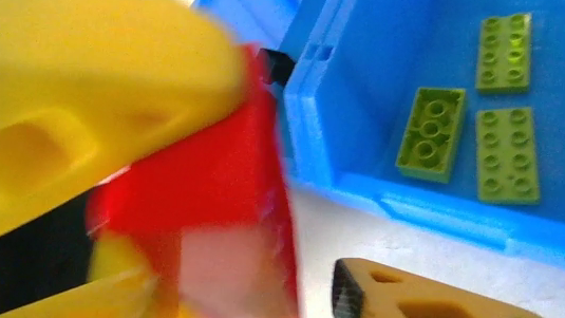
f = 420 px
How wide is the lime-green lego seen at (x=429, y=145), for grasping purposes in centimetres? Digits only.
3.4

Looking at this photo, is the green brick seen at (x=504, y=57) or the red lego brick seen at (x=210, y=189) farther from where the picture was taken?
green brick

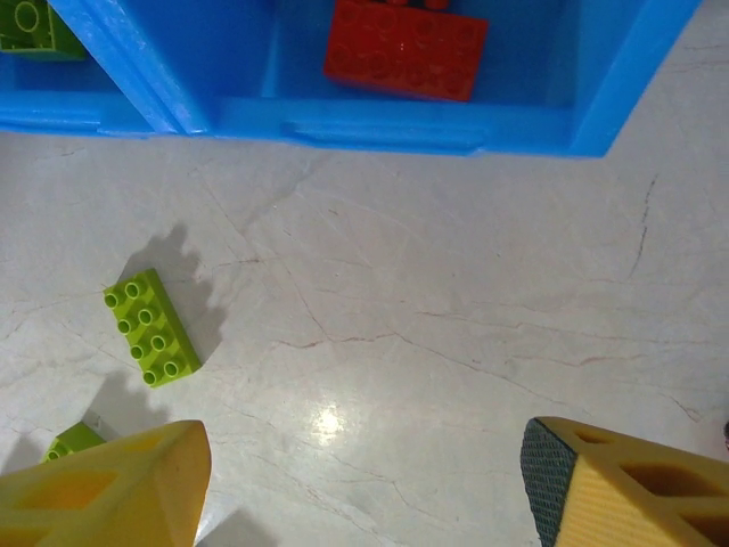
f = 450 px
Looking at this photo, is the lime-green lego seen at (x=161, y=347) or the red lego seen at (x=401, y=50) farther from where the picture was taken?
lime-green lego

